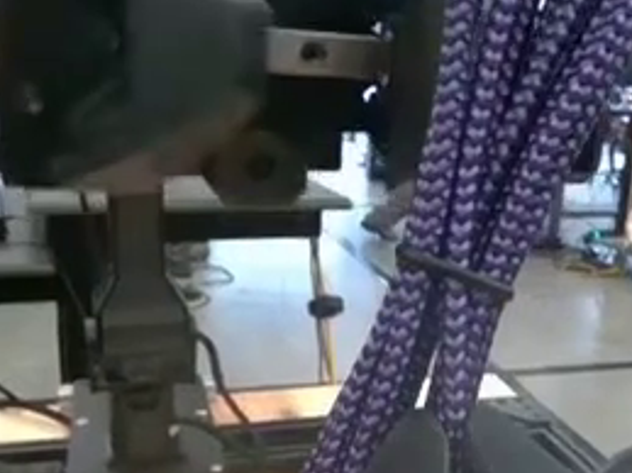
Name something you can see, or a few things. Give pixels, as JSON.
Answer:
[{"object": "cable", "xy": [511, 135]}]

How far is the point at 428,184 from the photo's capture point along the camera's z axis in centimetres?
10.7

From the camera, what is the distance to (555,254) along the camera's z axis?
4.986m

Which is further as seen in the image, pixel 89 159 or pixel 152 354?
pixel 152 354

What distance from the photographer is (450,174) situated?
4.19 inches

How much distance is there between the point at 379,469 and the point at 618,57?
0.063 m

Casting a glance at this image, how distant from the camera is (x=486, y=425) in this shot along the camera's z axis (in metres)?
0.094

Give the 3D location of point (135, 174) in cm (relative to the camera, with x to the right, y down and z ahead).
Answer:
(-3.5, -1.2, 15.7)

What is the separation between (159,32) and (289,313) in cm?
359.8

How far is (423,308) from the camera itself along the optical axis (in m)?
0.106

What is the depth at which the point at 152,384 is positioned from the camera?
638mm

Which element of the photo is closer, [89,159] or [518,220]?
[518,220]

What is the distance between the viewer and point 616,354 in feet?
10.933

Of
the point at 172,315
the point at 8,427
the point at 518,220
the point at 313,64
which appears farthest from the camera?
the point at 8,427

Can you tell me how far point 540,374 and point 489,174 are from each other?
126.40 inches

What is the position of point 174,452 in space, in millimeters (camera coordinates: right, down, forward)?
(-117, 180, 655)

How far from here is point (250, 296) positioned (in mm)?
3947

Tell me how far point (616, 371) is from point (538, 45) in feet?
10.917
